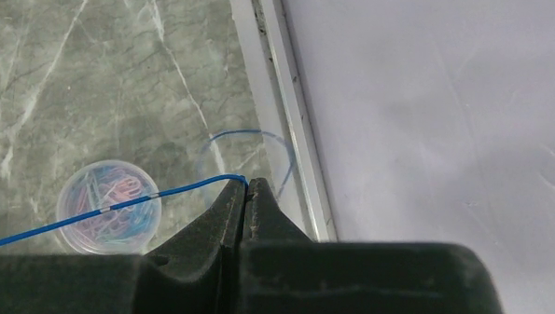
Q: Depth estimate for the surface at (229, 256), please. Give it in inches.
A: 3.0 inches.
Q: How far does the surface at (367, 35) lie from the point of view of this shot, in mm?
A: 259 millimetres.
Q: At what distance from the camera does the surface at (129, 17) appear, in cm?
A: 28.9 centimetres.
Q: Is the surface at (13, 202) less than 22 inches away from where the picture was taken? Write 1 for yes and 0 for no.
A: 1
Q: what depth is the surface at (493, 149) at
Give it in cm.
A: 19.1 centimetres.
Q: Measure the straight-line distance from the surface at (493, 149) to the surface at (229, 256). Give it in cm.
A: 16.0 centimetres.
